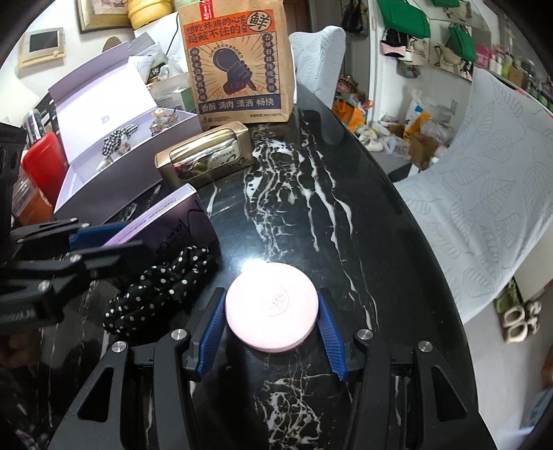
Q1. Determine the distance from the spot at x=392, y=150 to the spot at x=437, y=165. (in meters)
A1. 1.212 m

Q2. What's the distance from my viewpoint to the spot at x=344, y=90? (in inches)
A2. 66.9 in

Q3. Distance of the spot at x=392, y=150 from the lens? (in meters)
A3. 1.493 m

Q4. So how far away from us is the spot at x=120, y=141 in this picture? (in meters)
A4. 0.261 m

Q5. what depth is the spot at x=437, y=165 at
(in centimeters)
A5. 50.3 cm

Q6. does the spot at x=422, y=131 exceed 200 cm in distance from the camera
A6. nope

